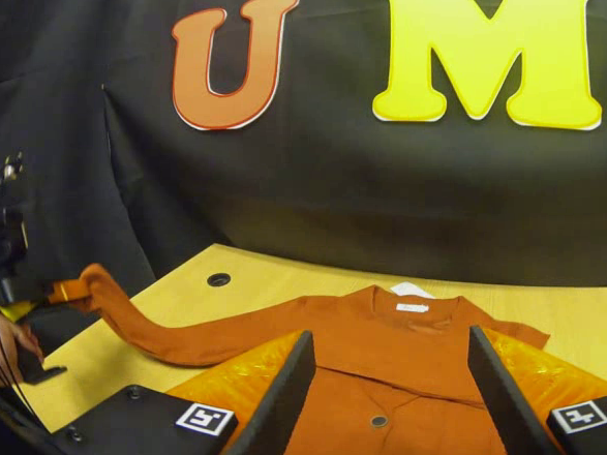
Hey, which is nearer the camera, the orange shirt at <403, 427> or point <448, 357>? orange shirt at <403, 427>
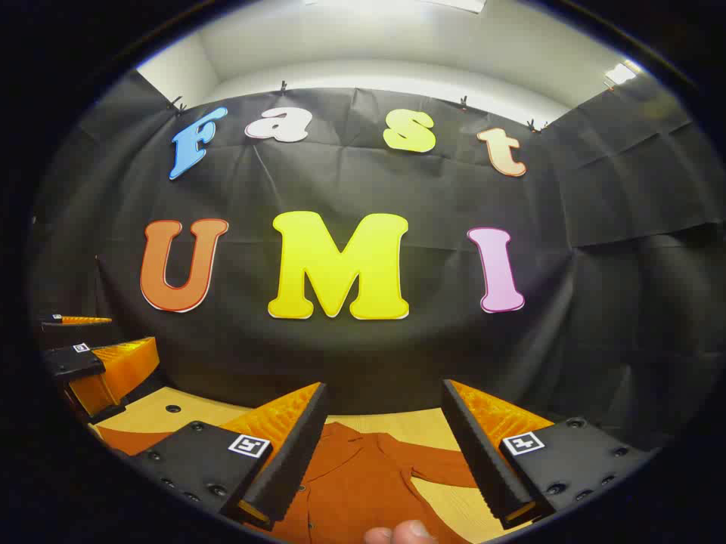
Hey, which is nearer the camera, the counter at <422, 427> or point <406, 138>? counter at <422, 427>
